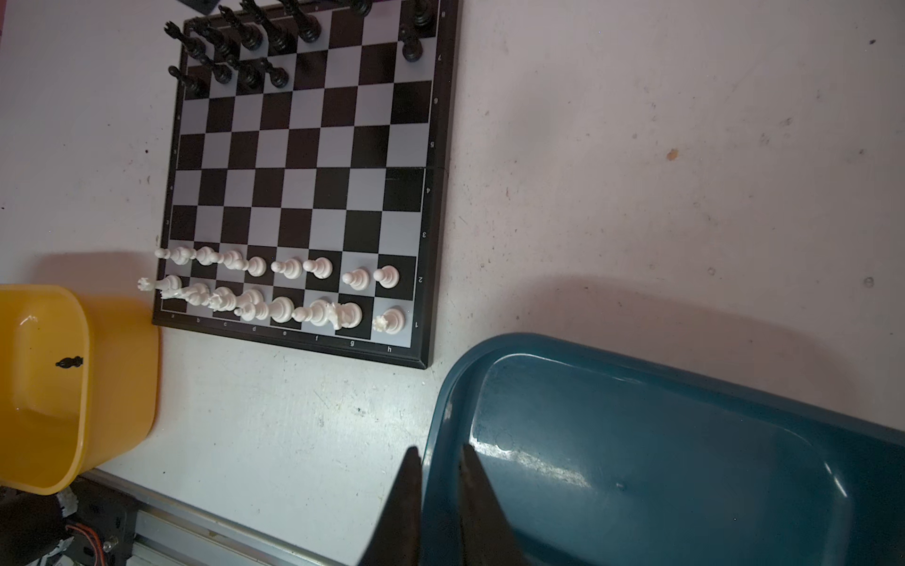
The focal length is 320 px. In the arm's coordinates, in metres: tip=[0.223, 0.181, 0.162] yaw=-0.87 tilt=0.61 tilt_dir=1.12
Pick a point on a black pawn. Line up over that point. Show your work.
Black pawn: pixel (196, 85)
Where the gripper would land: (486, 371)
Gap right in the image ≈ -0.267 m
Gap up in the image ≈ 0.243 m
Image right, in the arm's axes = (cos(yaw), sin(yaw)) = (cos(-0.87), sin(-0.87)) = (0.645, -0.764)
Image up, in the arm's axes = (-sin(yaw), cos(yaw)) = (0.764, 0.645)
Move = gap right · image right + gap up · image up = -0.267 · (0.645, -0.764) + 0.243 · (0.764, 0.645) = (0.013, 0.361) m
New position = tip + move = (0.223, 0.181) + (0.013, 0.361) = (0.236, 0.542) m
Distance to move = √(0.013² + 0.361²) = 0.361 m
Lined up to begin with (within 0.02 m)? 0.361 ≥ 0.02, so no
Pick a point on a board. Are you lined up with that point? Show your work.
Board: pixel (309, 168)
Where the gripper would land: (486, 371)
Gap right in the image ≈ -0.145 m
Gap up in the image ≈ 0.156 m
Image right, in the arm's axes = (cos(yaw), sin(yaw)) = (cos(-0.87), sin(-0.87)) = (0.645, -0.764)
Image up, in the arm's axes = (-sin(yaw), cos(yaw)) = (0.764, 0.645)
Move = gap right · image right + gap up · image up = -0.145 · (0.645, -0.764) + 0.156 · (0.764, 0.645) = (0.026, 0.211) m
New position = tip + move = (0.223, 0.181) + (0.026, 0.211) = (0.249, 0.392) m
Distance to move = √(0.026² + 0.211²) = 0.213 m
Lined up (within 0.02 m)? 0.213 ≥ 0.02, so no
